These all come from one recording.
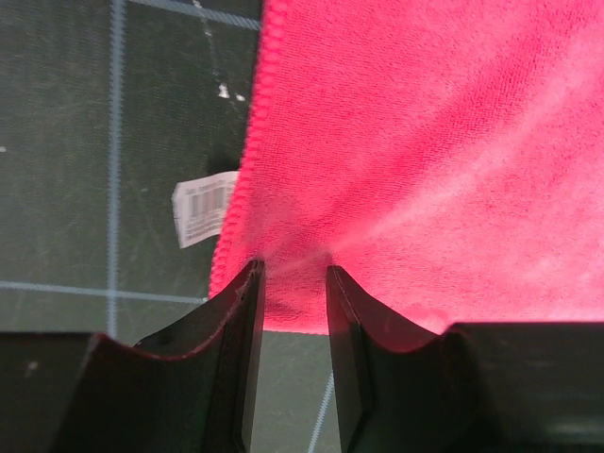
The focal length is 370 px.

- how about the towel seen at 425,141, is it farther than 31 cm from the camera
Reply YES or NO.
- NO.
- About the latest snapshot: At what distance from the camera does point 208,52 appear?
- Close to 12.2 cm.
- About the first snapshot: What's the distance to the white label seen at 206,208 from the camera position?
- Looks like 14.3 cm.
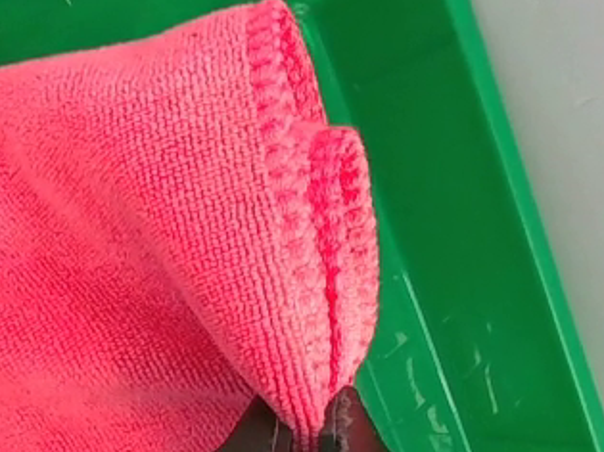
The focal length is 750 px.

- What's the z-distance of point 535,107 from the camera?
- It's 25.8 cm away.
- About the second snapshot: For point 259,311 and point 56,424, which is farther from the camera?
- Point 56,424 is more distant.
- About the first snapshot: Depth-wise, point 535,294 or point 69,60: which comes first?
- That would be point 69,60.
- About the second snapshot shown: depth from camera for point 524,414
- Around 27.6 cm.
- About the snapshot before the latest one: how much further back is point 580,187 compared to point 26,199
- Point 580,187 is 2.2 cm farther back.
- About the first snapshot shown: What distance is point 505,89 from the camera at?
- Depth: 13.3 cm.
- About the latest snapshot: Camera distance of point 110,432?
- Around 13.5 cm.
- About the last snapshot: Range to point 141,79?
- It's about 12.8 cm away.
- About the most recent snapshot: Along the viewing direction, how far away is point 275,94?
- 12.3 cm from the camera.
